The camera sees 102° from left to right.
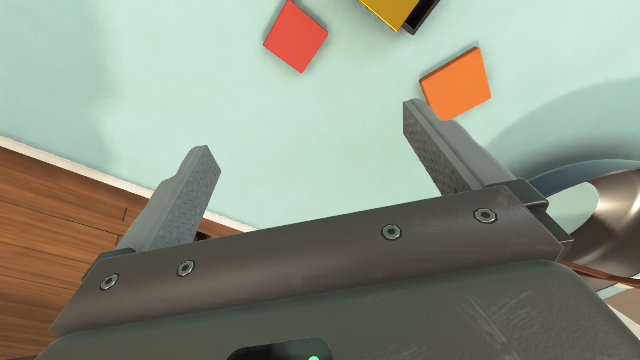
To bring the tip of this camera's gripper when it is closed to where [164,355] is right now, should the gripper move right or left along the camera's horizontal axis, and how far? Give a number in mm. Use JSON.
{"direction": "left", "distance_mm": 20}

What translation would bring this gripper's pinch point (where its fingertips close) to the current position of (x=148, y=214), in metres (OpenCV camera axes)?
(-0.061, 0.038, -0.044)

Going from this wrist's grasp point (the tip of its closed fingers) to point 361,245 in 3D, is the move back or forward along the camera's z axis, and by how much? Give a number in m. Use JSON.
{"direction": "back", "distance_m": 0.092}

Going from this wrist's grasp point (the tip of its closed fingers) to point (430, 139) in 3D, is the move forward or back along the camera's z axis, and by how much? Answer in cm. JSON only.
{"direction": "back", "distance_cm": 4.1}

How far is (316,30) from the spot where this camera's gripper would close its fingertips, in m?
0.202

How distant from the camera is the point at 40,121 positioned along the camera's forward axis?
35.2 centimetres

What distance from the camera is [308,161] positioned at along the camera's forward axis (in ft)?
1.353

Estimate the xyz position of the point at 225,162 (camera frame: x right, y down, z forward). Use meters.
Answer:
(-0.146, -0.027, 0.406)

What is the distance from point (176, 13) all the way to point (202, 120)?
0.412 feet

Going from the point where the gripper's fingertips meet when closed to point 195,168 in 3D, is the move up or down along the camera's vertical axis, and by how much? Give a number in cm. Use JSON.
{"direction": "down", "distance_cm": 1.8}

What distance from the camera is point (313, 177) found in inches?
17.02

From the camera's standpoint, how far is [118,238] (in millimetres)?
1559

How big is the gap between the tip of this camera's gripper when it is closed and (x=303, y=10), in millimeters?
215

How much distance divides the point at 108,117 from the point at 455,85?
0.462 m

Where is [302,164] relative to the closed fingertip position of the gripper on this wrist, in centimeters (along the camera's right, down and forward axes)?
(-1.9, -0.1, 26.5)

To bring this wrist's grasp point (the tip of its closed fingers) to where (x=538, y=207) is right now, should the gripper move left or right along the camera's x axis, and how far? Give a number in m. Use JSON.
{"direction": "right", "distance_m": 0.068}

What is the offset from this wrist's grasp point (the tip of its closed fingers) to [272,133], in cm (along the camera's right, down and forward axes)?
(-6.0, -4.4, 22.9)

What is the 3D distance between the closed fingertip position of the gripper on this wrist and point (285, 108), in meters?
0.223

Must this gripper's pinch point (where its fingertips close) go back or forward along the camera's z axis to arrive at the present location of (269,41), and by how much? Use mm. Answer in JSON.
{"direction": "forward", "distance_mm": 147}

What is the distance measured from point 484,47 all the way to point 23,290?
113.91 inches
